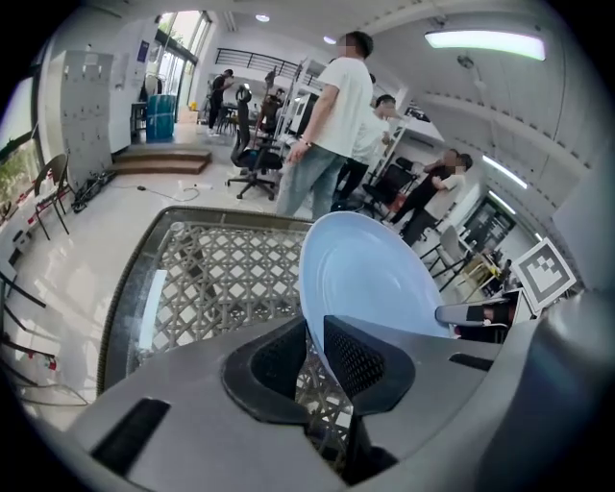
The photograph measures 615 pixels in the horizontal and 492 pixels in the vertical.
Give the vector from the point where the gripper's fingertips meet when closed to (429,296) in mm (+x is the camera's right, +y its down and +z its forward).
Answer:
(145, 14, 45)

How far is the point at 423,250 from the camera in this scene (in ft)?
7.919

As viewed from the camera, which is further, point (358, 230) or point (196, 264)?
point (196, 264)

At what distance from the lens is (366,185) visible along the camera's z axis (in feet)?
7.714

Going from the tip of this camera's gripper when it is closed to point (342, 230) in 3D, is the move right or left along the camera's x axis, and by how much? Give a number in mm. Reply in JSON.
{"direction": "right", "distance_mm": 26}

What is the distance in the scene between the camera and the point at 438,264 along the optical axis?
2.205m

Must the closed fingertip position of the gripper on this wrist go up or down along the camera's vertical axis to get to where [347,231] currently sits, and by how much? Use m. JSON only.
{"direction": "up", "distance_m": 0.069}

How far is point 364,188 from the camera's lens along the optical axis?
2.316 m

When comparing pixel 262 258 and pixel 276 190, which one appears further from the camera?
pixel 276 190

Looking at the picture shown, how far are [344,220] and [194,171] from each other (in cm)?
238.6

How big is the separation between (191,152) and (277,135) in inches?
54.98

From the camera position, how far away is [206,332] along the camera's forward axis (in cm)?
16.2

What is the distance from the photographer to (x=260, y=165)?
1.379 m

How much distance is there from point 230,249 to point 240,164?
151.4 centimetres

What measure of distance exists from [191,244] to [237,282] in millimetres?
137

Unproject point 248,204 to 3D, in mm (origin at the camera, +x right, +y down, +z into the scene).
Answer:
(-707, -452, 1506)

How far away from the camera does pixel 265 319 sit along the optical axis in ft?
0.727

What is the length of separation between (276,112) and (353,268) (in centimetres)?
375.9

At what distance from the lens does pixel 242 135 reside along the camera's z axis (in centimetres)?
119.5

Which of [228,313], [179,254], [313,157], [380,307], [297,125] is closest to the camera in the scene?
[380,307]

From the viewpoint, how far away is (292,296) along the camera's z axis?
27.1cm

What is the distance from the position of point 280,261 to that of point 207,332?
195mm

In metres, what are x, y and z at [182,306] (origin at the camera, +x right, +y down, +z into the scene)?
(-0.195, 0.092, 0.166)

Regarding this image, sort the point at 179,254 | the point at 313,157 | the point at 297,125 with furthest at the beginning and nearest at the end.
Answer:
the point at 297,125
the point at 313,157
the point at 179,254

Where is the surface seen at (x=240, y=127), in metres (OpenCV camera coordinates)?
(-0.711, -1.170, 1.127)

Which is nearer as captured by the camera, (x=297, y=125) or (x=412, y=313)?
(x=412, y=313)

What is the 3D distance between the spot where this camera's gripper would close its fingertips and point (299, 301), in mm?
170
